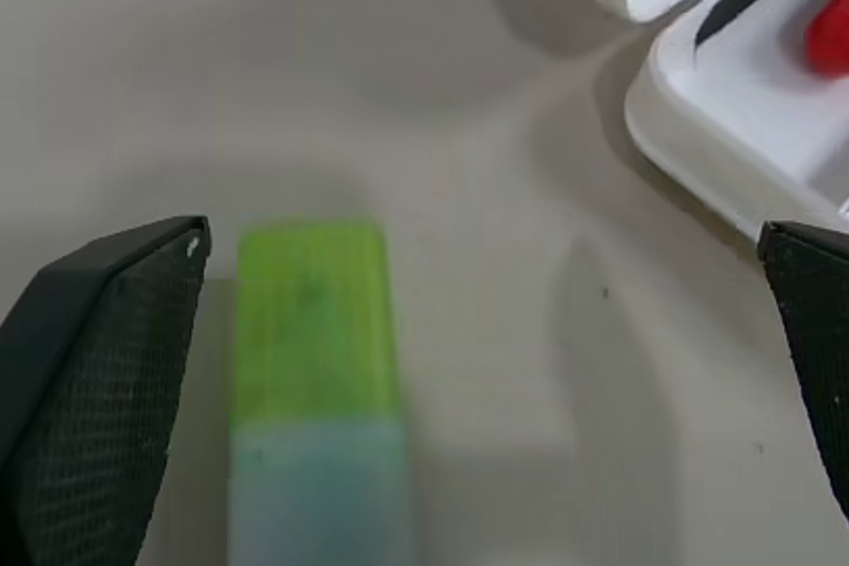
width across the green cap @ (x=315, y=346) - 1 in
